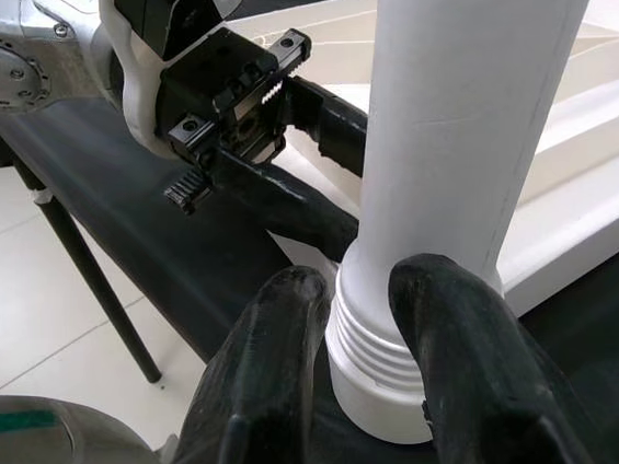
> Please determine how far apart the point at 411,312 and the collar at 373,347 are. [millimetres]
About 48 mm
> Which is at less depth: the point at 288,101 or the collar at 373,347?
The collar at 373,347
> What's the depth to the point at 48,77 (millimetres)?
About 210 mm
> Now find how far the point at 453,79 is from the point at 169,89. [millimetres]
About 126 mm
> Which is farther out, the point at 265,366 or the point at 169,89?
The point at 169,89
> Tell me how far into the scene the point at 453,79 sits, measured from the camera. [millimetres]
About 80 mm
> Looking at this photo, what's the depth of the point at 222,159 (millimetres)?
About 168 mm
